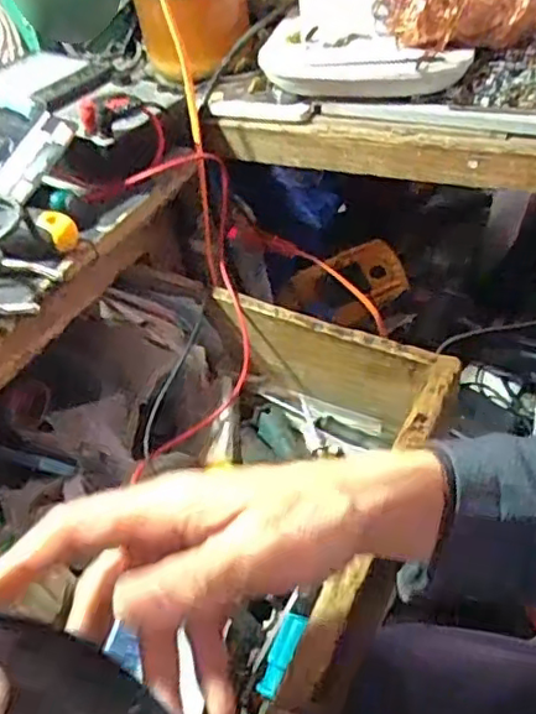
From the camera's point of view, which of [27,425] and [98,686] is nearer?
[98,686]

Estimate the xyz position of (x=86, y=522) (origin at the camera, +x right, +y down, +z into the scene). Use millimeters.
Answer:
(-72, 66, 289)

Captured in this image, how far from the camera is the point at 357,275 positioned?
0.92 meters

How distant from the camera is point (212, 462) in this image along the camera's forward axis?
1.807 ft

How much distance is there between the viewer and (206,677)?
1.028 ft

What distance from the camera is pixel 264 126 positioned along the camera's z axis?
57.5 centimetres

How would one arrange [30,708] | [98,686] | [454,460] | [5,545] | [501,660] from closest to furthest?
[30,708] → [98,686] → [454,460] → [5,545] → [501,660]

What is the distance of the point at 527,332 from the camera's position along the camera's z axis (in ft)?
2.54

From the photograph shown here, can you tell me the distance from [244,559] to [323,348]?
0.991 feet

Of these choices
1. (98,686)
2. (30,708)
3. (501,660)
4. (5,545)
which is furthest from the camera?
(501,660)

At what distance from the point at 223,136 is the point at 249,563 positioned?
0.42 metres

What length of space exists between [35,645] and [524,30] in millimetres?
522

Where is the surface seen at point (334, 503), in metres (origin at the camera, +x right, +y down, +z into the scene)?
(0.028, 0.061, 0.293)

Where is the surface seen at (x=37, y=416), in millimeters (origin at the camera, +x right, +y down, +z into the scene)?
(-171, 44, 542)

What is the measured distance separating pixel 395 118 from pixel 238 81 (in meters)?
0.15

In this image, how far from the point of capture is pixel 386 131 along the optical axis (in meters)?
0.53

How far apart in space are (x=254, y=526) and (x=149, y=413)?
0.876 feet

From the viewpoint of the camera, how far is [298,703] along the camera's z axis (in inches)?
14.00

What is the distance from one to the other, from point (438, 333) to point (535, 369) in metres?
0.13

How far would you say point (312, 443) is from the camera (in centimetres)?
56.7

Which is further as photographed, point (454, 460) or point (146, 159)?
point (146, 159)

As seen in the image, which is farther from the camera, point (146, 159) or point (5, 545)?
point (146, 159)

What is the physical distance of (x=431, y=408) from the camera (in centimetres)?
47.3
